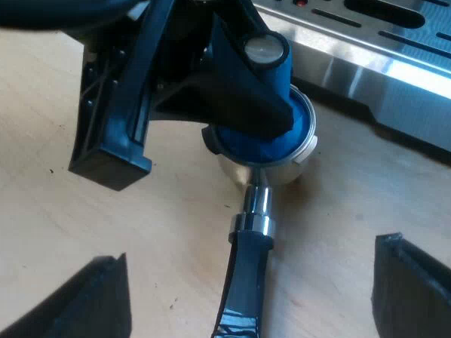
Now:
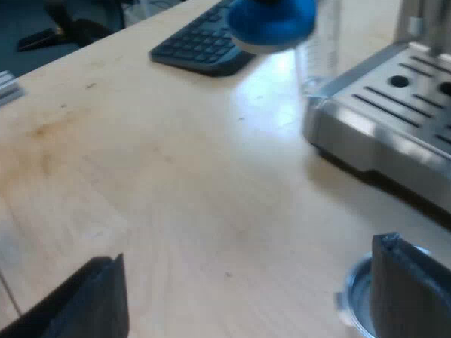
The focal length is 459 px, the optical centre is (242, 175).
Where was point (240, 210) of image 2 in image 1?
[59, 104]
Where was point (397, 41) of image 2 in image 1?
out of view
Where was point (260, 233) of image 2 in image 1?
hidden
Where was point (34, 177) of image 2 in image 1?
out of view
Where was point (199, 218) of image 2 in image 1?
[12, 121]
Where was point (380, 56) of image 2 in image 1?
out of view
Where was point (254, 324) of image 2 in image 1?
[88, 211]
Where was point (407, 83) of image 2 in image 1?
out of view
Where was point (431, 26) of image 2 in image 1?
out of view
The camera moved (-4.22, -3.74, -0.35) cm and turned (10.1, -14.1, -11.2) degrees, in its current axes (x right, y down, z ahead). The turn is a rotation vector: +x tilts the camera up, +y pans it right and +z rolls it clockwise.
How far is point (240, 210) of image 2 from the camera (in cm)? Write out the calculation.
Same point in image 1: (59, 104)
Lens distortion: small
Corrected for the turn = (59, 104) rotated by (-10.1, 14.1, 11.2) degrees = (190, 166)
Disparity in x = 190 − 240 = -50 px
Pixels from centre = 190 − 242 = -52 px
Depth = (focal length × move right − pixels from centre × move ahead) / disparity = (459 × (-4.22) − (-52) × (-0.35)) / (-50) = (-1936.98 − 18.2) / (-50) = -1955.18 / (-50) = 39.1 cm
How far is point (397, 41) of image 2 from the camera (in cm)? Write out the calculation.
Same point in image 1: out of view, so can't triangulate
Depth ≈ 46.1 cm
